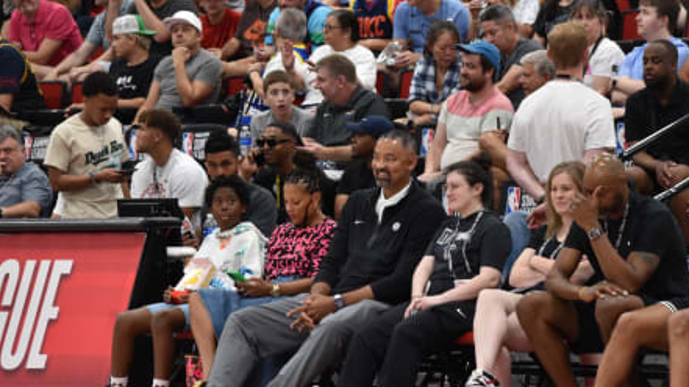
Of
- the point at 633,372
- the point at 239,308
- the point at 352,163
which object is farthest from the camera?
the point at 352,163

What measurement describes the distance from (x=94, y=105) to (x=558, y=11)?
3.84 metres

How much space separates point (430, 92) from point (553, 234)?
5.13 meters

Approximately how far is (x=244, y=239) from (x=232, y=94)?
6.44 meters

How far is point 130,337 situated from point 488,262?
2090 millimetres

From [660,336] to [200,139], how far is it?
26.5 feet

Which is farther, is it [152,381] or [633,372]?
[152,381]

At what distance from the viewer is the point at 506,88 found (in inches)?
652

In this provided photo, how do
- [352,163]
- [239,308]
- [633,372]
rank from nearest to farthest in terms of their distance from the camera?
[633,372]
[239,308]
[352,163]

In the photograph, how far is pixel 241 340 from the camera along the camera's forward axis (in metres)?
12.9

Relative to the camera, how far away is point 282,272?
13.9m

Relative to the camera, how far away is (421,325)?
12.1m

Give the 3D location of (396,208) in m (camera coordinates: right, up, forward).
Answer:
(0.28, -0.08, 13.38)

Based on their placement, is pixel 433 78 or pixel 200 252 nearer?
pixel 200 252

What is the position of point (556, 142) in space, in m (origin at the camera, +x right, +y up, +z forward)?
(1.19, 0.29, 13.97)

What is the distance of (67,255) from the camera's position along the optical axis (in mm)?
14023

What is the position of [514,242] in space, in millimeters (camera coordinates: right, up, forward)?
(923, -267, 13491)

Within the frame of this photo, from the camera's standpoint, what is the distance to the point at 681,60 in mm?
16450

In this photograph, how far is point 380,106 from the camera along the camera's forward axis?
16982mm

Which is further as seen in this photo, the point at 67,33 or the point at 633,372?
the point at 67,33

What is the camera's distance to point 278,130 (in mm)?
15877

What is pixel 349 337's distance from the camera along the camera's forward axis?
41.5 feet

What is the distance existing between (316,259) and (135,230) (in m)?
1.02
